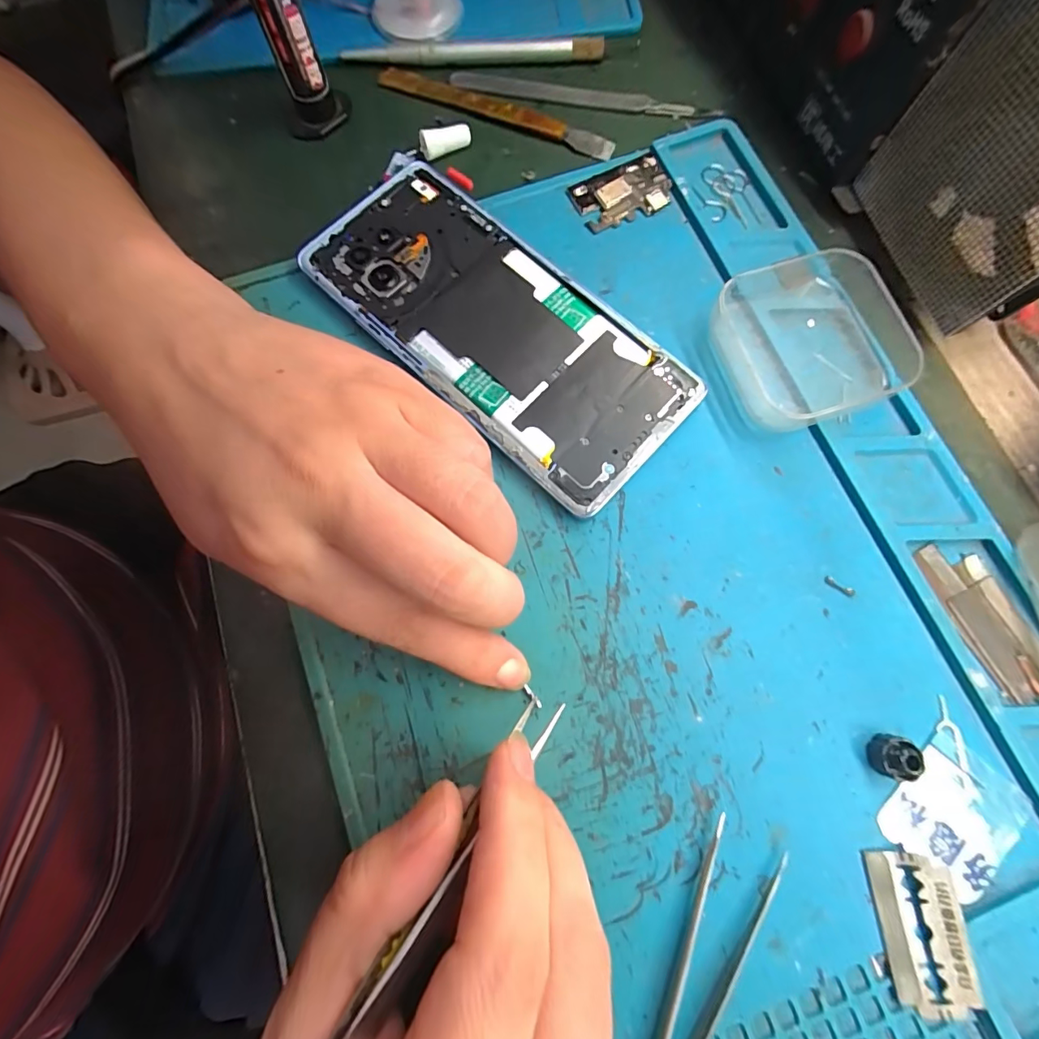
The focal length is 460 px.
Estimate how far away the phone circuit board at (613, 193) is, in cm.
20.4
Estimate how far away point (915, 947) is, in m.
0.14
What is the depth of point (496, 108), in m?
0.22
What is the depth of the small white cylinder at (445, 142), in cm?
21.0
